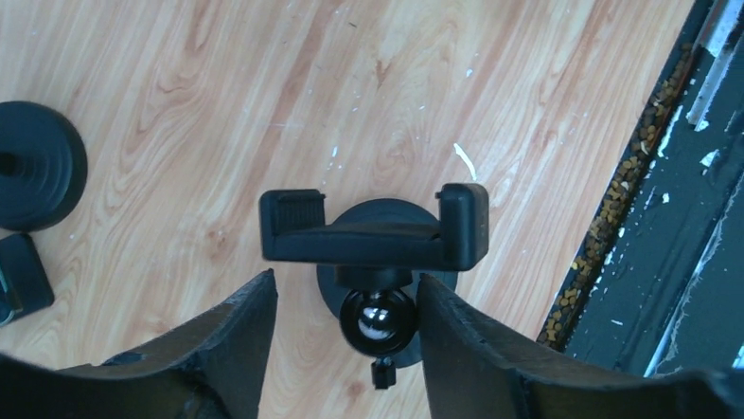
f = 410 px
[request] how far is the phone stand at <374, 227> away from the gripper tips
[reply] 26 mm.
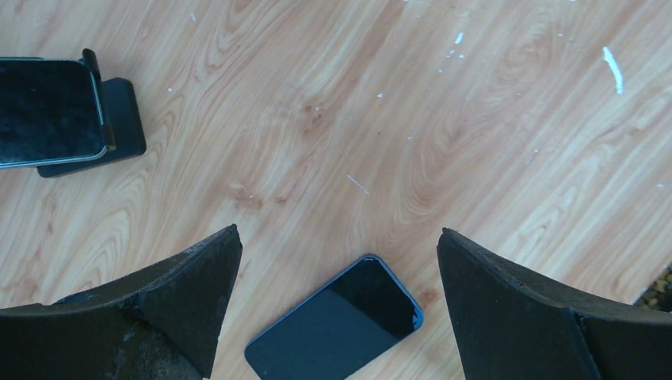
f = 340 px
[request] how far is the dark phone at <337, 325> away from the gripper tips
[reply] 158 mm.
